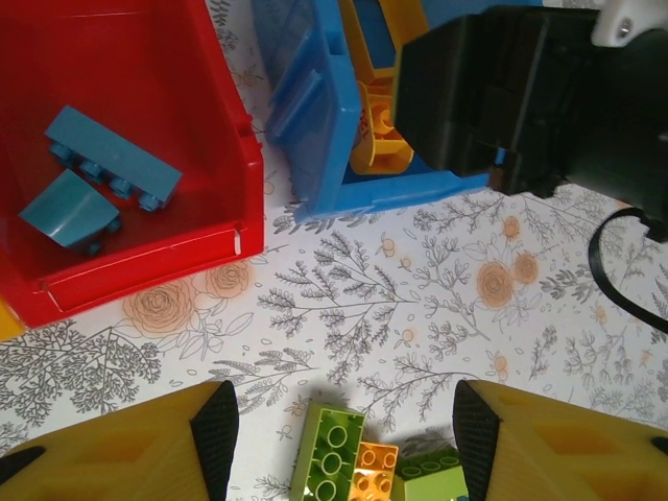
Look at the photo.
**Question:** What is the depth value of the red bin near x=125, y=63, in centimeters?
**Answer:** Close to 24.6 centimeters.

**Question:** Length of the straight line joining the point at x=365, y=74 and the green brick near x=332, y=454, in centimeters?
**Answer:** I'd say 24.8 centimeters.

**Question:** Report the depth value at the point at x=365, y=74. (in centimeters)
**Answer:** Around 27.7 centimeters.

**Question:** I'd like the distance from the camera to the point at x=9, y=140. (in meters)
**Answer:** Depth: 0.217 meters.

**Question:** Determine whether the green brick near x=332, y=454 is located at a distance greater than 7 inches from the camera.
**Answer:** yes

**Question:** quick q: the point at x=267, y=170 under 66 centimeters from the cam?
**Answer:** yes

